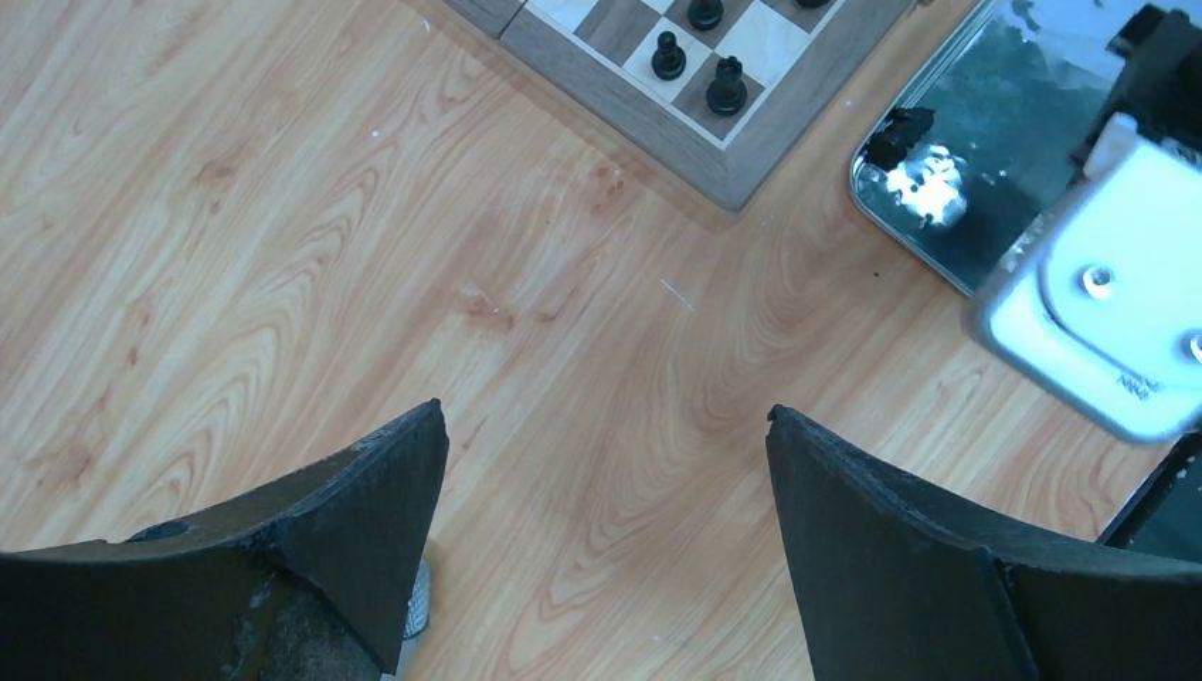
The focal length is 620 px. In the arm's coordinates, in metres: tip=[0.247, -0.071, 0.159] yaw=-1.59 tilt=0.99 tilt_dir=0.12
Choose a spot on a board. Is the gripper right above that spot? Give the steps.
Board: pixel (581, 41)
Where the gripper would land: (668, 410)
Error right in the image ≈ -0.038 m
Error up in the image ≈ 0.172 m
Image right, in the arm's axes = (cos(yaw), sin(yaw)) = (cos(-1.59), sin(-1.59)) = (-0.019, -1.000)
Image up, in the arm's axes = (-sin(yaw), cos(yaw)) = (1.000, -0.019)
Move = error right × image right + error up × image up = -0.038 × (-0.019, -1.000) + 0.172 × (1.000, -0.019) = (0.173, 0.035) m
New position = tip + move = (0.247, -0.071) + (0.173, 0.035) = (0.420, -0.036) m
Distance to move = √(0.173² + 0.035²) = 0.177 m
Lined up (within 0.02 m)? 0.177 ≥ 0.02, so no
